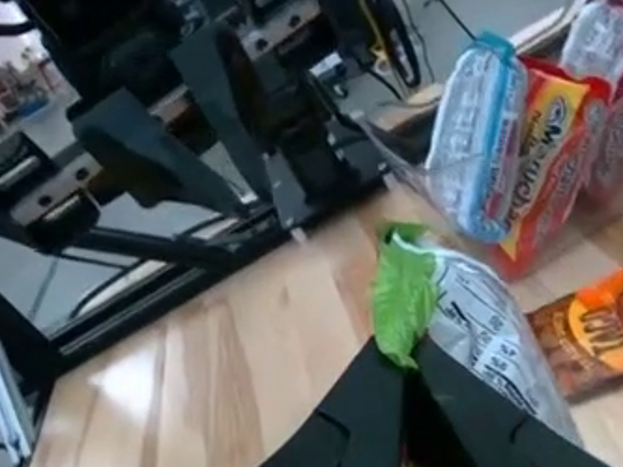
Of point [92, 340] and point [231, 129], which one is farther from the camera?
Point [92, 340]

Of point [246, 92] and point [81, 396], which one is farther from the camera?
Point [81, 396]

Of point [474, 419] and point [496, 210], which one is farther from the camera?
Point [496, 210]

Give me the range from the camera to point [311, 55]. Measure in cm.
31.7 centimetres

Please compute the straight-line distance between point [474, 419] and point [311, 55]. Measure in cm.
27.2 centimetres

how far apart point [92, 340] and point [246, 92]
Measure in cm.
46.7 centimetres

